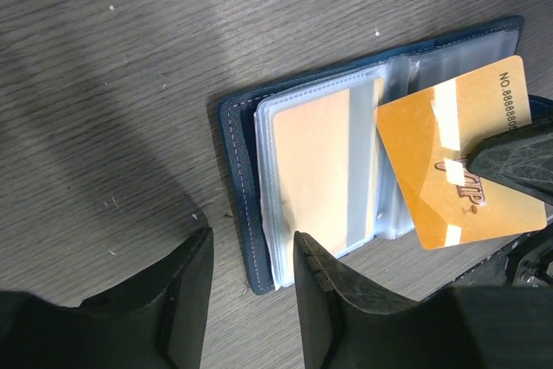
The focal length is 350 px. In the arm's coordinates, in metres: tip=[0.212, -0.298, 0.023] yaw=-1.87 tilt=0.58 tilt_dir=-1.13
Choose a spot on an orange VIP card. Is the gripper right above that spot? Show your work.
Orange VIP card: at (434, 123)
Going straight down, the gripper lands at: (245, 231)
Gap right in the picture ≈ 0.076 m
Gap up in the picture ≈ 0.044 m
Picture right, in the arm's axes = (cos(yaw), sin(yaw)) = (cos(-1.87), sin(-1.87)) = (-0.295, -0.956)
Picture up, in the arm's axes = (-sin(yaw), cos(yaw)) = (0.956, -0.295)
Move = gap right × picture right + gap up × picture up = 0.076 × (-0.295, -0.956) + 0.044 × (0.956, -0.295) = (0.020, -0.086) m
Goal = tip + move = (0.212, -0.298) + (0.020, -0.086) = (0.232, -0.384) m
Distance to move = √(0.020² + (-0.086)²) = 0.088 m
Lined up (within 0.02 m)? 0.088 ≥ 0.02, so no
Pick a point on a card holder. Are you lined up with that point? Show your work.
Card holder: at (401, 60)
Going straight down, the gripper lands at: (245, 231)
Gap right in the picture ≈ 0.069 m
Gap up in the picture ≈ 0.067 m
Picture right, in the arm's axes = (cos(yaw), sin(yaw)) = (cos(-1.87), sin(-1.87)) = (-0.295, -0.956)
Picture up, in the arm's axes = (-sin(yaw), cos(yaw)) = (0.956, -0.295)
Move = gap right × picture right + gap up × picture up = 0.069 × (-0.295, -0.956) + 0.067 × (0.956, -0.295) = (0.044, -0.086) m
Goal = tip + move = (0.212, -0.298) + (0.044, -0.086) = (0.256, -0.384) m
Distance to move = √(0.044² + (-0.086)²) = 0.097 m
Lined up (within 0.02 m)? 0.097 ≥ 0.02, so no
